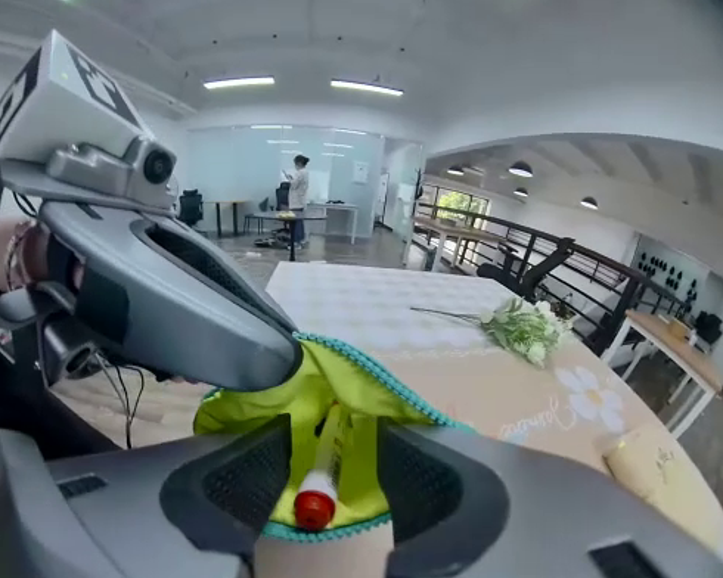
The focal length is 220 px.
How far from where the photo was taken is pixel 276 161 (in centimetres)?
417.9

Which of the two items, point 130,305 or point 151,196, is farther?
point 151,196

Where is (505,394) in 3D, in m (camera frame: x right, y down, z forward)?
(0.222, 0.153, 0.291)

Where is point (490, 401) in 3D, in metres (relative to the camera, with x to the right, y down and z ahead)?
(0.187, 0.155, 0.275)

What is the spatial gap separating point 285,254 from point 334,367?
3745 mm

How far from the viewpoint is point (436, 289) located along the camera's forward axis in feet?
2.10

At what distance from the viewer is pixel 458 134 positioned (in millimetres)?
3727

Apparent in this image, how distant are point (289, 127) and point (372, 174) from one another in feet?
6.77

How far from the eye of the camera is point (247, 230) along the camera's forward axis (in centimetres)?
439.6

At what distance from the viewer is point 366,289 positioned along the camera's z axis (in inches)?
22.30

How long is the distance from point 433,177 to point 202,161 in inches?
202.00

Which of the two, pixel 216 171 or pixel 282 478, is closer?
pixel 282 478

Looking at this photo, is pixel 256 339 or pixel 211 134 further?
pixel 211 134

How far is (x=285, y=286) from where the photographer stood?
51.6 cm

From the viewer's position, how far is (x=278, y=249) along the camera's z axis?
3.73m

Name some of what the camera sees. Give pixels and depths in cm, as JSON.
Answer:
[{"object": "red-capped pen", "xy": [325, 462], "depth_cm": 8.2}]

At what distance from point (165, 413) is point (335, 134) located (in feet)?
17.63

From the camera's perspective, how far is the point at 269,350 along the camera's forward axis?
0.07m
